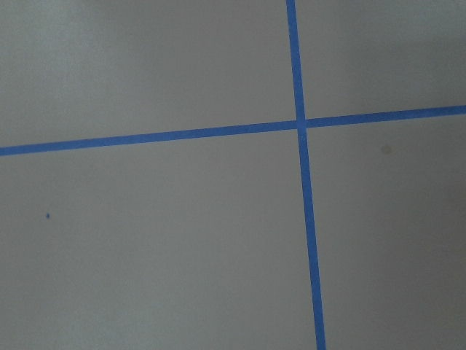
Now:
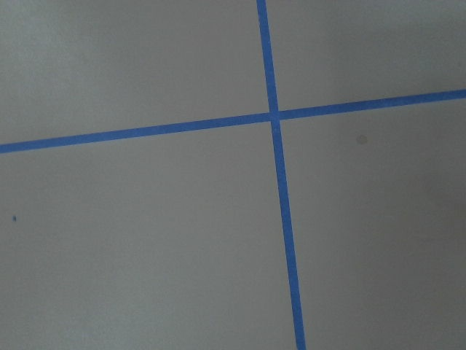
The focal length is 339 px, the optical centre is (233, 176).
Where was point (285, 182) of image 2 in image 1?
[310, 189]
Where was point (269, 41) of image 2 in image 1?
[298, 51]
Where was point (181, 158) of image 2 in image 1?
[209, 162]
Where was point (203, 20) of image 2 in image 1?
[235, 30]
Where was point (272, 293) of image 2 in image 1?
[294, 297]
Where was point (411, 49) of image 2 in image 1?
[437, 62]
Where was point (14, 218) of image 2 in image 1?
[47, 215]
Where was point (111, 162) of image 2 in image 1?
[141, 164]
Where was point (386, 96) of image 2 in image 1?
[412, 108]
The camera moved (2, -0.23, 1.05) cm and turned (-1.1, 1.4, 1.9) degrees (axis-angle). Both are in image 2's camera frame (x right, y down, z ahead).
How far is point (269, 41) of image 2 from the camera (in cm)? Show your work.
Match in image 1: (298, 51)
Lens distortion: small
Without the rotation = (298, 51) rotated by (1.1, -1.4, -1.9) degrees = (286, 42)
Disparity in x = 286 − 269 = 17 px
Pixels from centre = 286 − 233 = 53 px
Depth = (focal length × move right − pixels from centre × move ahead) / disparity = (339 × 2 − 53 × 1.05) / 17 = (678 − 55.65) / 17 = 622.35 / 17 = 36.6 cm
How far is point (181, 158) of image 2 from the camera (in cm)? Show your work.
Match in image 1: (209, 162)
Lens distortion: small
Without the rotation = (209, 162) rotated by (1.1, -1.4, -1.9) degrees = (200, 156)
Disparity in x = 200 − 181 = 19 px
Pixels from centre = 200 − 233 = -33 px
Depth = (focal length × move right − pixels from centre × move ahead) / disparity = (339 × 2 − (-33) × 1.05) / 19 = (678 − (-34.65)) / 19 = 712.65 / 19 = 37.5 cm
